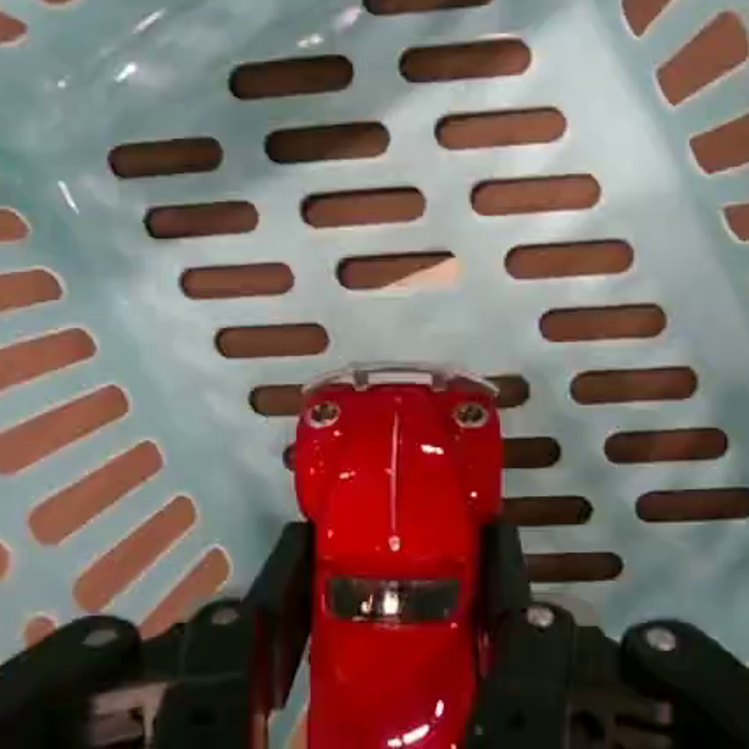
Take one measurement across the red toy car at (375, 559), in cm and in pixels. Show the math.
Physical span: about 3.2 cm
Edges: (313, 559), (481, 559)
Span in the image = 481 - 313 = 168 px
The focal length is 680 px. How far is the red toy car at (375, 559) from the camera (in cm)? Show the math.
Distance from the camera = focal length * physical span / span in the image = 680 * 3.2 / 168 = 13.0 cm
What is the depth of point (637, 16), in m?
0.163
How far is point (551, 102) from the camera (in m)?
0.196
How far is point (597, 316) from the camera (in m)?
0.205
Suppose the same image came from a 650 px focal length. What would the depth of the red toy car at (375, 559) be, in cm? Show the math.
Distance from the camera = focal length * physical span / span in the image = 650 * 3.2 / 168 = 12.4 cm
